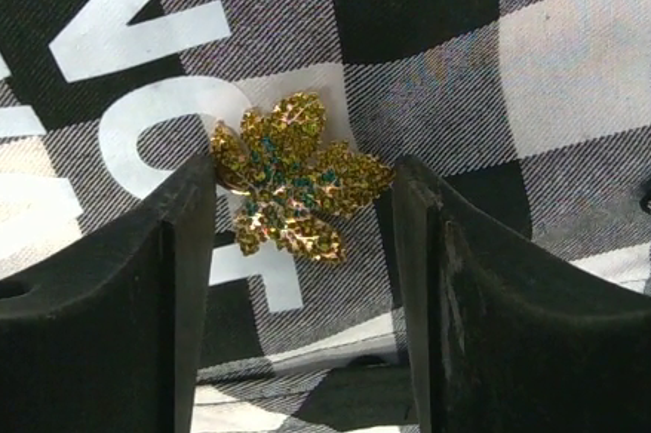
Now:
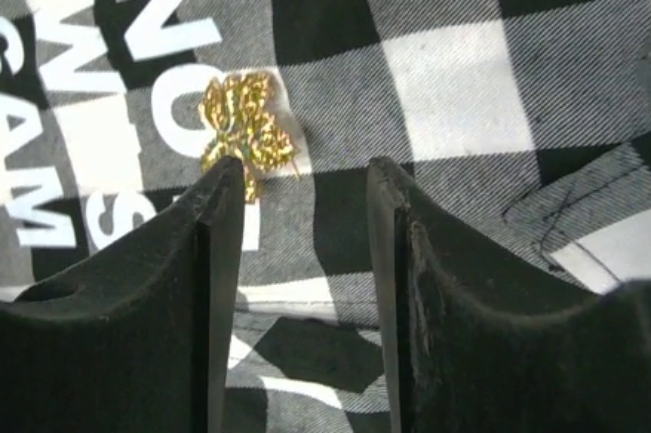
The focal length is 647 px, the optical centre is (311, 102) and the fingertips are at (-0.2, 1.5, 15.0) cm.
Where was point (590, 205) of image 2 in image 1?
out of view
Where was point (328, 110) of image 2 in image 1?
[403, 114]
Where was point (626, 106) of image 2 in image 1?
out of view
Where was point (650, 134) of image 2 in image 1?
out of view
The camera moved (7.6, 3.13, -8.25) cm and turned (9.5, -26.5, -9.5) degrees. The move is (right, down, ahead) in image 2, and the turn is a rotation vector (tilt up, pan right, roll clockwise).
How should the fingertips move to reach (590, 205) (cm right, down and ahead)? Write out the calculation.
Same point in image 1: out of view, so can't triangulate
Estimated depth: about 16.9 cm
Right of the camera = (x - centre x) * depth / focal length = (590 - 311) * 16.9 / 647 = 7.3 cm
Down from the camera = (y - centre y) * depth / focal length = (205 - 102) * 16.9 / 647 = 2.7 cm
Offset = (right, down, depth) - fingertips = (7.3, 2.7, 16.9) - (-0.2, 1.5, 15.0) = (7.5, 1.2, 1.9) cm
If I closed now, would that point be between the fingertips? no
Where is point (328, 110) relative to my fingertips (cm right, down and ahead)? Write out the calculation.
Same point in image 1: (403, 114)
Lens distortion: small
With the camera's turn undone = (403, 114) rotated by (-9.5, 26.5, 9.5) degrees = (748, 286)
Disparity in x = 748 - 328 = 420 px
Pixels from centre = 748 - 311 = 437 px
Depth = (focal length * move right - pixels from centre * move ahead) / disparity = (647 * 7.6 - 437 * (-8.25)) / 420 = (4917.2 - (-3605.25)) / 420 = 8522.45 / 420 = 20.3 cm
Right of the camera = (x - centre x) * depth / focal length = (328 - 311) * 20.3 / 647 = 0.5 cm
Down from the camera = (y - centre y) * depth / focal length = (110 - 102) * 20.3 / 647 = 0.3 cm
Offset = (right, down, depth) - fingertips = (0.5, 0.3, 20.3) - (-0.2, 1.5, 15.0) = (0.7, -1.2, 5.3) cm
If I closed now, would that point be between the fingertips? no
